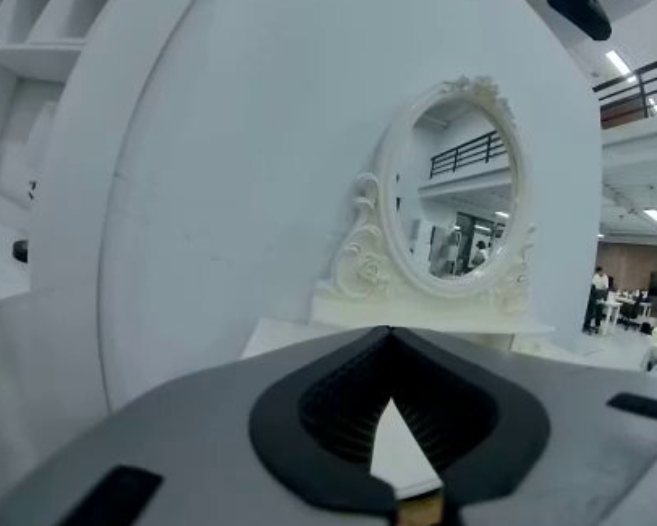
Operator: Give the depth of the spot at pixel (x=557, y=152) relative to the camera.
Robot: 63.8 centimeters
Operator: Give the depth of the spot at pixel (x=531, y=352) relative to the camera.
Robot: 57.0 centimeters
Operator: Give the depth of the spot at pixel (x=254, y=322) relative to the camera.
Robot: 67.6 centimeters
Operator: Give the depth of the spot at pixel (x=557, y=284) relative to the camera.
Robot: 73.1 centimeters
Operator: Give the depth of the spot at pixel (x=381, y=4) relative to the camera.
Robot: 51.3 centimeters
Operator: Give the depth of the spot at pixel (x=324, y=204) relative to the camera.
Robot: 63.2 centimeters
